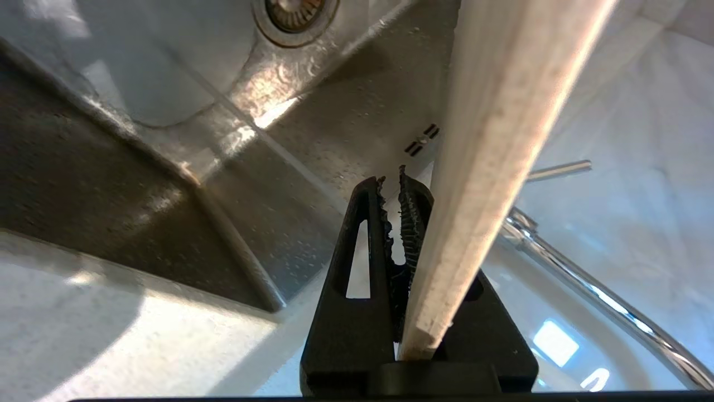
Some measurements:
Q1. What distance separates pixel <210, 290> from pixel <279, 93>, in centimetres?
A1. 25.9 centimeters.

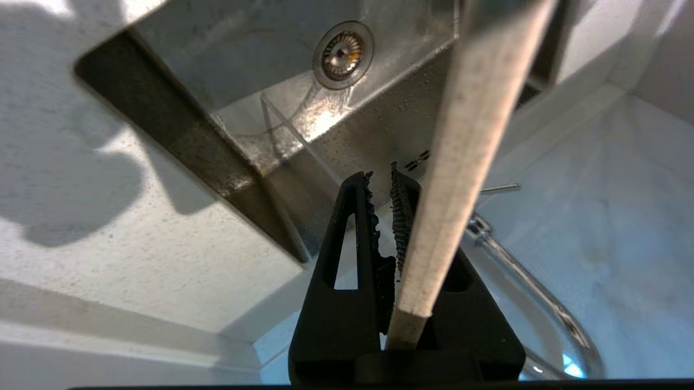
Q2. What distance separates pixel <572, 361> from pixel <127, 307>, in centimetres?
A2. 58.6 centimeters.

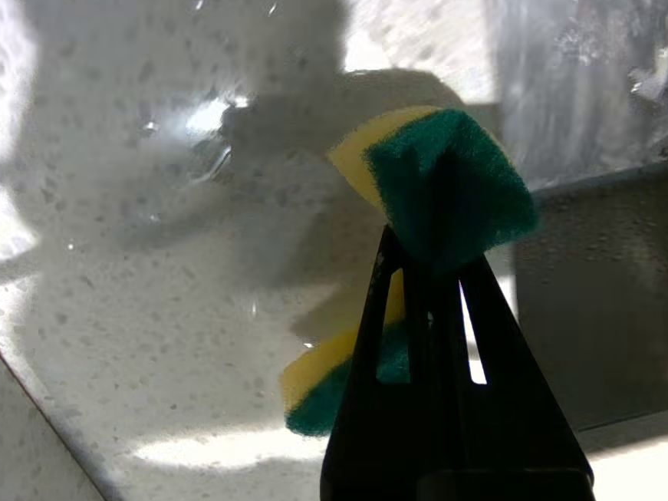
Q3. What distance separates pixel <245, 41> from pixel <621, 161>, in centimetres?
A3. 28.3 centimeters.

